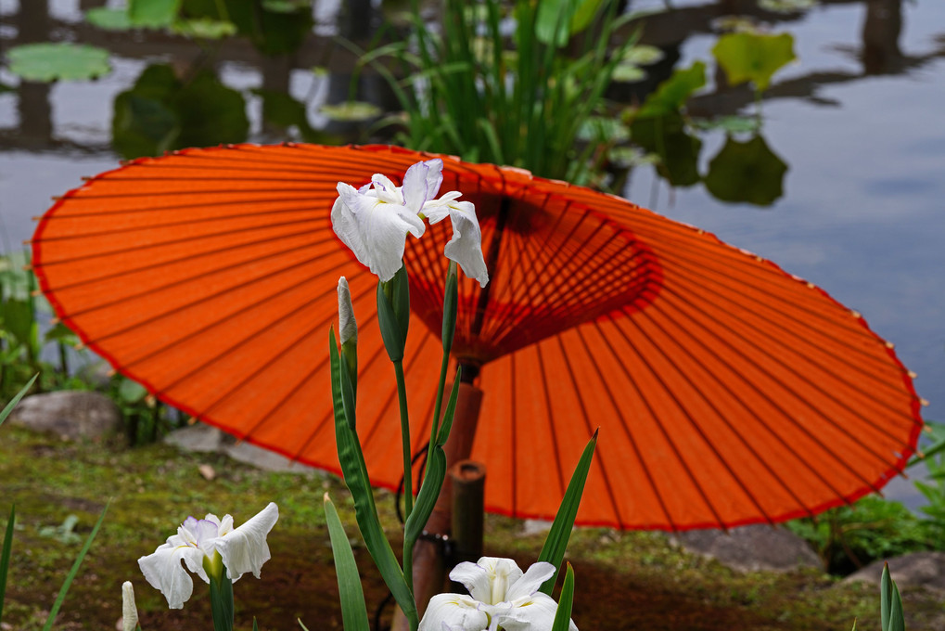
How far into the scene is the red umbrella, counting from the camera? Answer in a sentence.
The camera is 2.13 m from the red umbrella.
Would you mind estimating how wide the white iris flower at (402, 216) is? Answer in a sentence.
I'd put it at 0.13 m.
From end to end, how long is the red umbrella? Tell me briefly.
Somewhere around 1.37 m.
